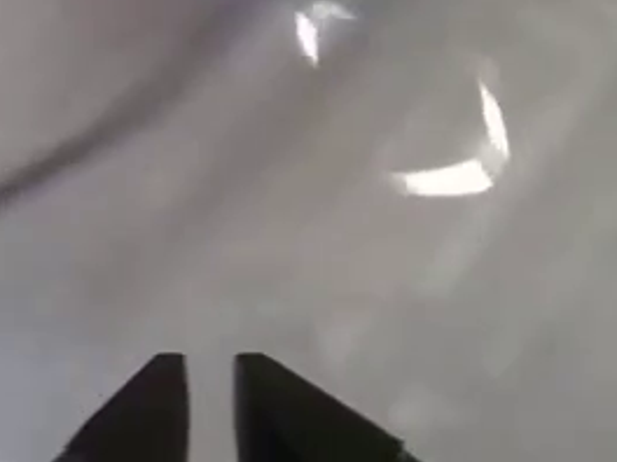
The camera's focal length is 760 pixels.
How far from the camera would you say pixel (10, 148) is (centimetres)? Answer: The camera is 15.9 cm from pixel (10, 148).
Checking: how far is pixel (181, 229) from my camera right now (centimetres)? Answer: 15.9 cm, roughly.
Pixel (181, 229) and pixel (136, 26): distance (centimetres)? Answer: 4.7 cm or so.
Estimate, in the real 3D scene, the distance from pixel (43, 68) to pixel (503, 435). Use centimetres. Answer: That's roughly 12.3 cm.
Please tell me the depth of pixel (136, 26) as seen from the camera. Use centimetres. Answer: That's 16.6 cm.
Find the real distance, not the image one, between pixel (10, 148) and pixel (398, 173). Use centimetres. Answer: It's about 8.3 cm.
